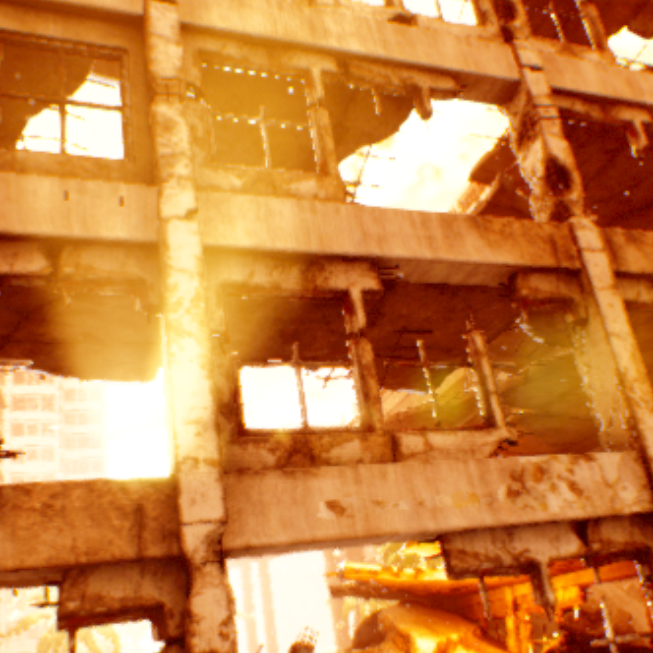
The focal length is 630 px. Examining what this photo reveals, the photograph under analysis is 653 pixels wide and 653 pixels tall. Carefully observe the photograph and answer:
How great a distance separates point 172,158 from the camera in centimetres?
673

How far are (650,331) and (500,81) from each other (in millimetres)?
4749

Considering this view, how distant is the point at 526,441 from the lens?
1545 cm

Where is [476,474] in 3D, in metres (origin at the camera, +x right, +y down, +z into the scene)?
(1.48, 1.50, 6.08)

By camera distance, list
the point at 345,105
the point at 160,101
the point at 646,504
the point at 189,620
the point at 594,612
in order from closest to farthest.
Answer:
the point at 189,620
the point at 646,504
the point at 160,101
the point at 345,105
the point at 594,612

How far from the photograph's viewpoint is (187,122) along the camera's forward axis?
701 centimetres

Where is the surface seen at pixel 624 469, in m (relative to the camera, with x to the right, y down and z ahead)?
(3.21, 1.58, 6.68)

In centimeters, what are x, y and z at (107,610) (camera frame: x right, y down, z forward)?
(-172, 223, 459)

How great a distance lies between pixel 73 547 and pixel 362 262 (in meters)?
4.12

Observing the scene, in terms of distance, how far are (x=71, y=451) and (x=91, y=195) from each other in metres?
73.0

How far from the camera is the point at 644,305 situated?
8223 mm

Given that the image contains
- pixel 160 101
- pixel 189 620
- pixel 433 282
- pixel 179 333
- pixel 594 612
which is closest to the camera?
pixel 189 620

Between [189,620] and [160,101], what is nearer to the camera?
[189,620]

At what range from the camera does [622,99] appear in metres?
9.96

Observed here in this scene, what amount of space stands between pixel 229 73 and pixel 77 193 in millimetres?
3362

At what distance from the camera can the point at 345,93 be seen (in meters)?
9.34

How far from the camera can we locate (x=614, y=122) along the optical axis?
32.4ft

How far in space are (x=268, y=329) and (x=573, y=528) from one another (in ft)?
14.3

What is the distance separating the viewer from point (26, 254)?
19.3 feet

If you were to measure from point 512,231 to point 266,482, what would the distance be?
4479mm

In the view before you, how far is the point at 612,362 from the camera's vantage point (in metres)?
7.32

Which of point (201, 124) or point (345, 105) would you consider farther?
point (345, 105)

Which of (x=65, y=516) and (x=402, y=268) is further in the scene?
(x=402, y=268)
